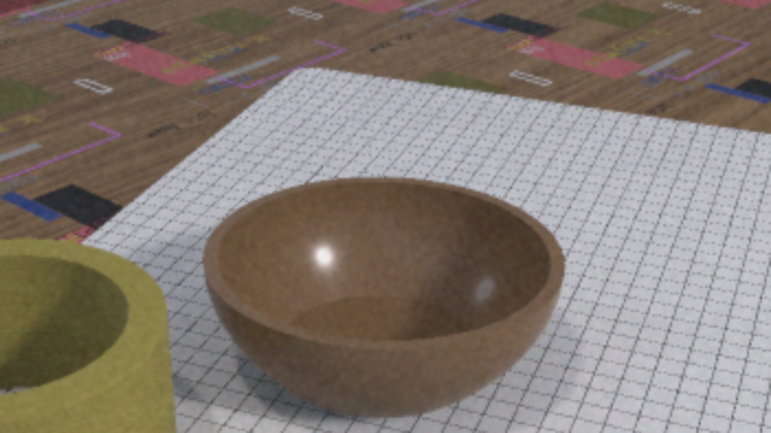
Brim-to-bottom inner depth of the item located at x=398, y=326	3.6 centimeters
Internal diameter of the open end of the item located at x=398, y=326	10.5 centimeters
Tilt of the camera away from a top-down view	64°
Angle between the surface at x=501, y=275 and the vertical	30°
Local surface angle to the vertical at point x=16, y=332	0°
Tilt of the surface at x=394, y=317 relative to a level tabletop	0°
